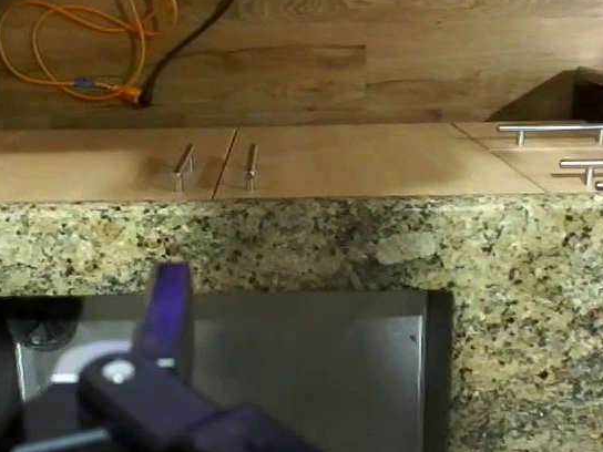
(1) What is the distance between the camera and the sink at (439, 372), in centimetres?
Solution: 91.5 cm.
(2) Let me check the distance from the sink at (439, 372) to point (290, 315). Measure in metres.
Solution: 0.196 m.
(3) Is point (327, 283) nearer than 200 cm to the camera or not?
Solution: Yes.
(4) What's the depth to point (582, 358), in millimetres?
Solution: 863 mm.
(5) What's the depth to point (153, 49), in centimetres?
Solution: 160.0 cm.
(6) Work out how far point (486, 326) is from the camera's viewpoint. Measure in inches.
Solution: 33.5 in.
